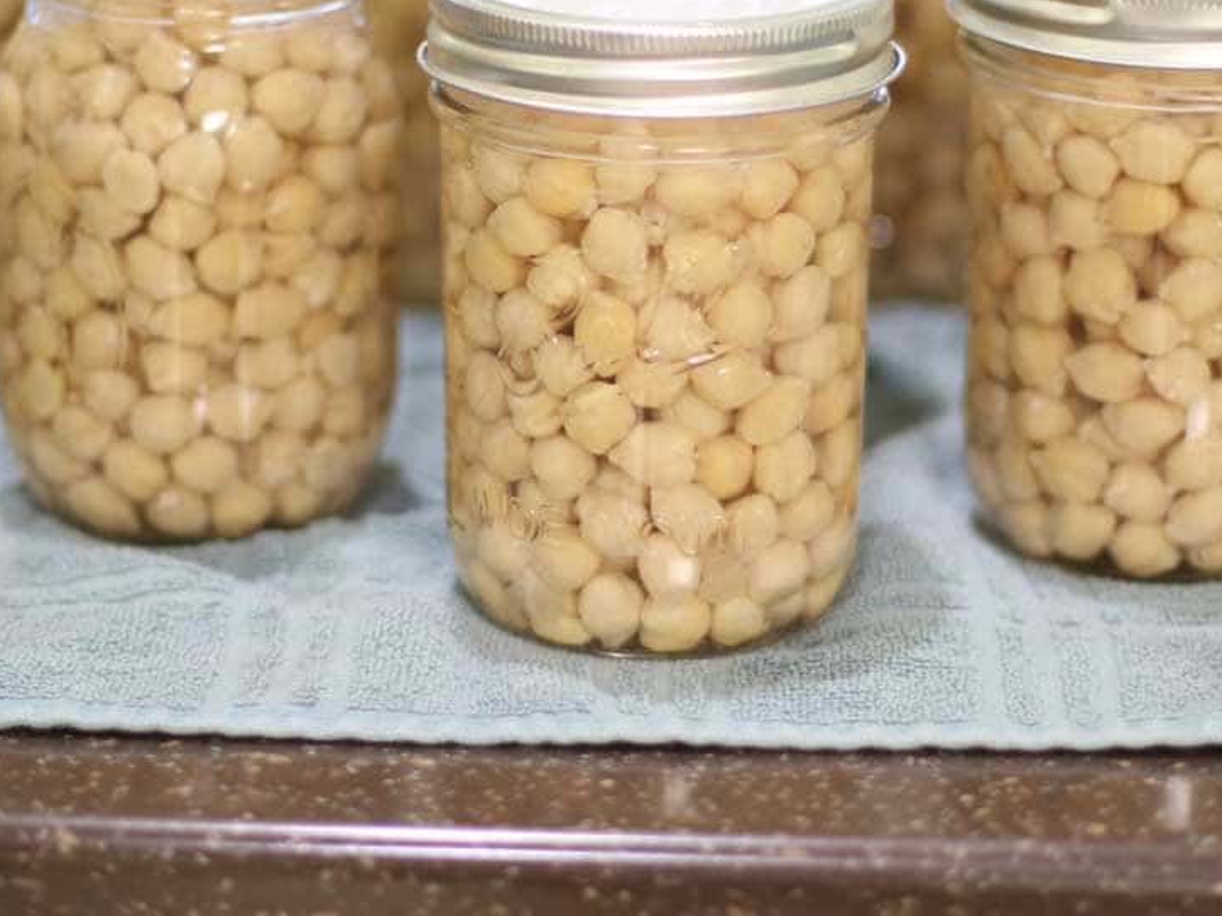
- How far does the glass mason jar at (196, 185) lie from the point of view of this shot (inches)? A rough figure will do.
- 29 inches
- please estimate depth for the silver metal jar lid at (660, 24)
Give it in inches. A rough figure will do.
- 27 inches
